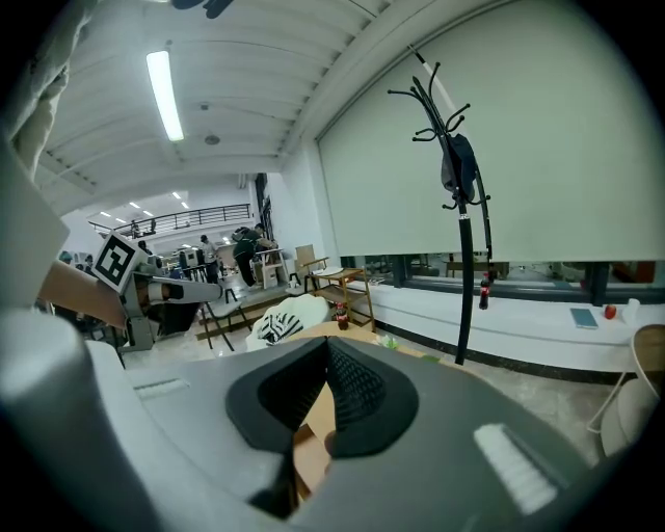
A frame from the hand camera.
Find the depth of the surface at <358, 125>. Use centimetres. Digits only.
130.7
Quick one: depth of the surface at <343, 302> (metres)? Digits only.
1.291
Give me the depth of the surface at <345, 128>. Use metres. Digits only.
1.457
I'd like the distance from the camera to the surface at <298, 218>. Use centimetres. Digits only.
244.7
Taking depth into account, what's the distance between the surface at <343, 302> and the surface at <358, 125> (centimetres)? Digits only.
175.1
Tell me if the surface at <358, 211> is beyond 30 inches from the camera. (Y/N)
Y
